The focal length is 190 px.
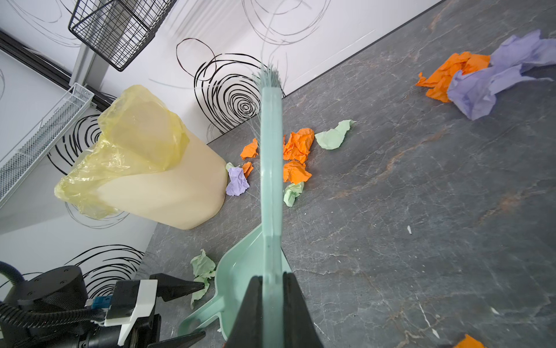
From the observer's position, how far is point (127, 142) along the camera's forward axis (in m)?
0.33

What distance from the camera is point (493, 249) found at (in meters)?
0.18

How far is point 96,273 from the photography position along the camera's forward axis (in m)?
0.62

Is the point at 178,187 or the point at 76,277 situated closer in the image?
the point at 76,277

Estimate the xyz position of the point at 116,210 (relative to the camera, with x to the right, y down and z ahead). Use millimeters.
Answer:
(-337, 75, 424)

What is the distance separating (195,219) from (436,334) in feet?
1.52

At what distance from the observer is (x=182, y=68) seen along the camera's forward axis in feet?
1.96

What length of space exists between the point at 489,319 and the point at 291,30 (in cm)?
54.7

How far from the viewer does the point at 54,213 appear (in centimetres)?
57.6

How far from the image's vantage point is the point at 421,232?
0.703ft

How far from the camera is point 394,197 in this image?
249 mm

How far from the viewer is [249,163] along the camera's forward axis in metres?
0.50

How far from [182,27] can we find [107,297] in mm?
565

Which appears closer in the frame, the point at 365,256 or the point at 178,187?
the point at 365,256

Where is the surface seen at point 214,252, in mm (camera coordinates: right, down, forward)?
(-125, 162, 428)

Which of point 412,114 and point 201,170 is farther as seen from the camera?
point 201,170

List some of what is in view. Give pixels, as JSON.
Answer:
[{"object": "bristled brush", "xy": [271, 151]}]

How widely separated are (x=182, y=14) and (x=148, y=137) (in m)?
0.33
